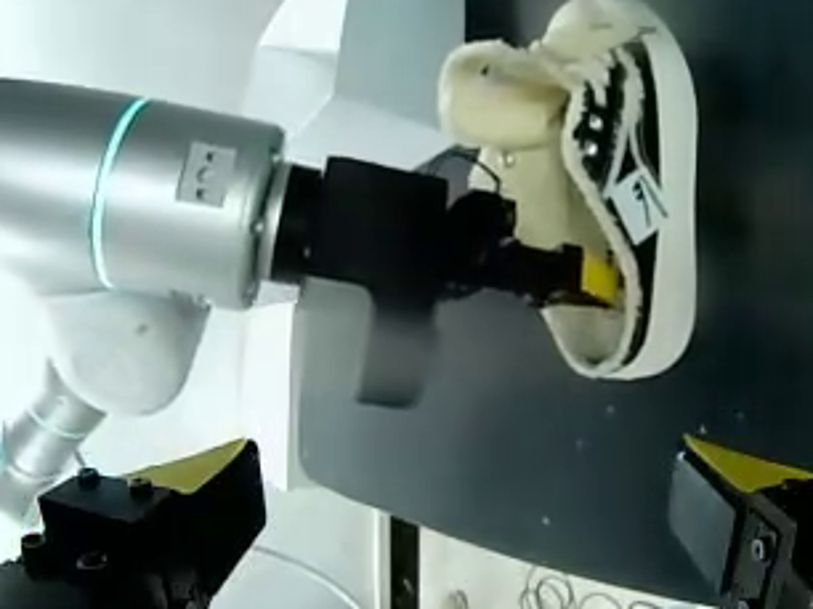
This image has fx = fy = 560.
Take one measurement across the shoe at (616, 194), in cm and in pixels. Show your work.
Actual span: about 18.7 cm
Edges: (539, 44), (690, 338)
Span in pixels = sqrt((690 - 539)^2 + (338 - 44)^2) = 331 px
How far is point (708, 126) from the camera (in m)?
0.321
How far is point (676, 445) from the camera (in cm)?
30.2
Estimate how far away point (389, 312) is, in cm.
24.7
